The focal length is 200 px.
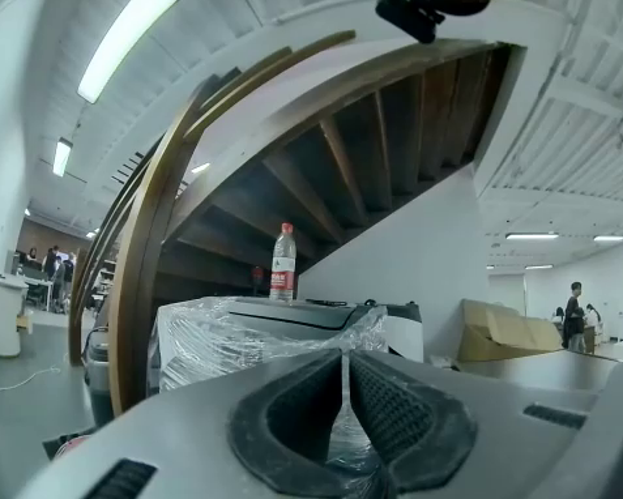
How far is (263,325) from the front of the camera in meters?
0.397

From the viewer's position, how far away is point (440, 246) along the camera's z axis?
1465 millimetres

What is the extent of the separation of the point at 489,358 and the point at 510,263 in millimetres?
4770

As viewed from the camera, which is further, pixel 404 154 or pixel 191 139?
pixel 404 154

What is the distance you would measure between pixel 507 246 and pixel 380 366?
4.790 m

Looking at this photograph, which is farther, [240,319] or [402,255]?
[402,255]

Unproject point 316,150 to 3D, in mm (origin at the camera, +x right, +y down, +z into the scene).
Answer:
(15, -455, 862)

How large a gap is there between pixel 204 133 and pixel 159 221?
0.514 m

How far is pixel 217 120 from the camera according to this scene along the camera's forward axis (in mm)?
888

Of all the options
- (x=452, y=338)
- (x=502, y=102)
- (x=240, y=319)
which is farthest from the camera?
(x=452, y=338)

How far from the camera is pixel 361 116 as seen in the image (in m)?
0.797

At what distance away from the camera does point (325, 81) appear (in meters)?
0.693

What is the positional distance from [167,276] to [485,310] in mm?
1951

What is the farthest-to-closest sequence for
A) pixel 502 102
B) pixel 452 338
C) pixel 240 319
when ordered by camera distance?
pixel 452 338, pixel 502 102, pixel 240 319

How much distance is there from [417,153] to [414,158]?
54 millimetres

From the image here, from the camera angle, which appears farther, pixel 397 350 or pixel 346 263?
pixel 346 263

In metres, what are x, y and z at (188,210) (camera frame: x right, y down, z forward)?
(-0.533, -0.166, 0.801)

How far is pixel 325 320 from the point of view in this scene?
40.0 centimetres

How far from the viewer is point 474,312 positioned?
1.075m

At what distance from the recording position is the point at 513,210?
2049 millimetres

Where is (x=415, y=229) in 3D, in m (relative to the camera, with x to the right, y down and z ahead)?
(0.904, -0.184, 1.561)

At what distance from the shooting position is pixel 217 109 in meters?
0.834

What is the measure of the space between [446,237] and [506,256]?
12.384 feet
